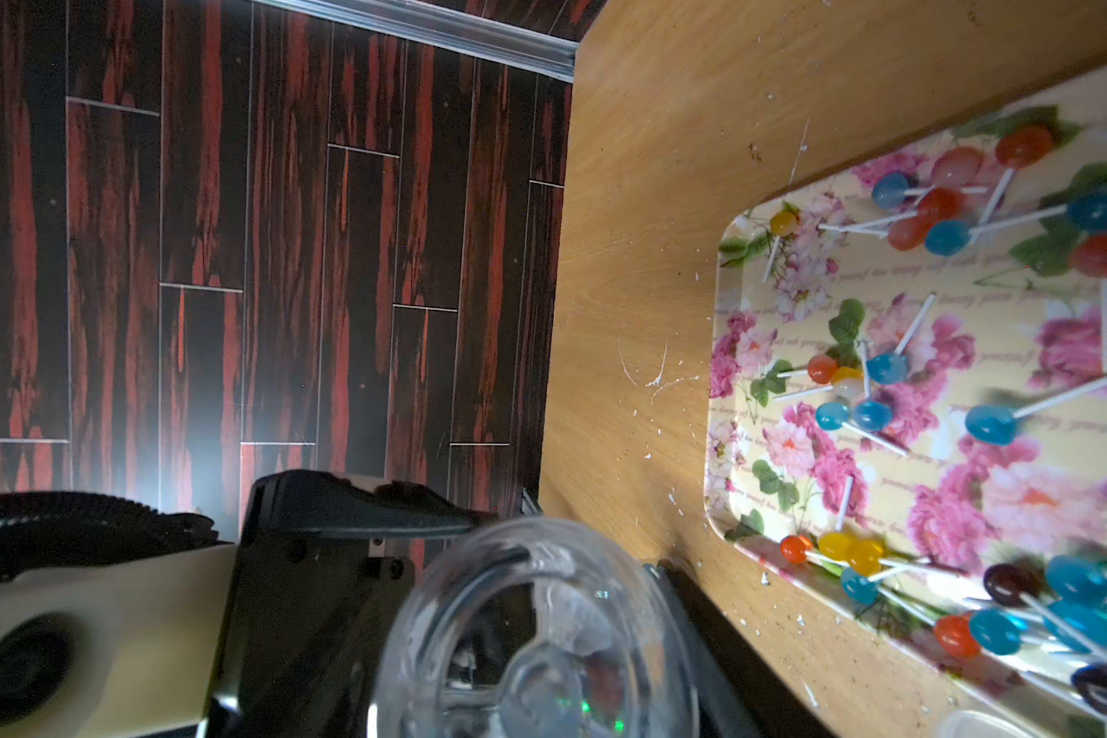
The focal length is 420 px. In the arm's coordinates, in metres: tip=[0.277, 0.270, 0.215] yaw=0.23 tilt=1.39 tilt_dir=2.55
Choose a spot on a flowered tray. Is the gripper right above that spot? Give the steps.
Flowered tray: at (970, 506)
Going straight down, the gripper lands at: (1095, 575)
Gap right in the image ~ -0.028 m
Gap up in the image ~ 0.022 m
Image right, in the arm's axes = (cos(yaw), sin(yaw)) = (cos(0.23), sin(0.23)) = (0.974, 0.228)
Image up, in the arm's axes = (-sin(yaw), cos(yaw)) = (-0.228, 0.974)
Move = gap right * image right + gap up * image up = -0.028 * (0.974, 0.228) + 0.022 * (-0.228, 0.974) = (-0.032, 0.015) m
Goal = tip + move = (0.277, 0.270) + (-0.032, 0.015) = (0.245, 0.285) m
Distance to move = sqrt((-0.032)**2 + 0.015**2) = 0.035 m
Lined up (within 0.02 m)? 0.035 >= 0.02, so no
